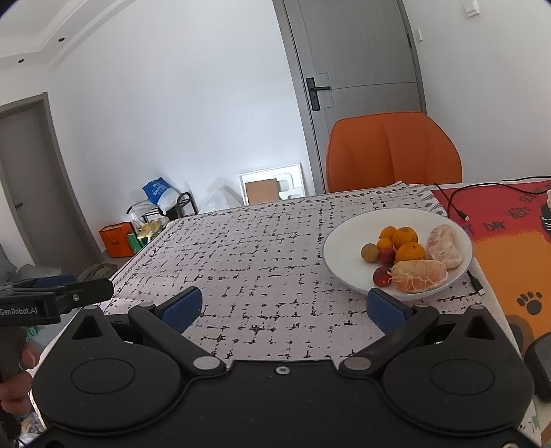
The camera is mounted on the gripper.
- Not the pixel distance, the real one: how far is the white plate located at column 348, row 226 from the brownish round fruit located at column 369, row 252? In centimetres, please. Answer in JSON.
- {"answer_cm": 6.7}
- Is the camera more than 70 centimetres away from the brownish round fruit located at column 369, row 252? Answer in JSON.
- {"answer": false}
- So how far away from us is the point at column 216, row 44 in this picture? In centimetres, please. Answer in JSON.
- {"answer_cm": 145.7}
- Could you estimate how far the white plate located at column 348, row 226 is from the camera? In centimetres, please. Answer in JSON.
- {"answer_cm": 39.0}
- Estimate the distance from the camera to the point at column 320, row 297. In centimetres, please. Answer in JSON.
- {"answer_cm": 31.4}
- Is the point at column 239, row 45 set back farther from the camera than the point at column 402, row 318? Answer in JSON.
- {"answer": true}
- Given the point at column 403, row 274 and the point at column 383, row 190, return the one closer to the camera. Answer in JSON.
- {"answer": "point at column 403, row 274"}
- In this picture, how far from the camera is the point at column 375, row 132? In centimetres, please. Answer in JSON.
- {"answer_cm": 78.8}
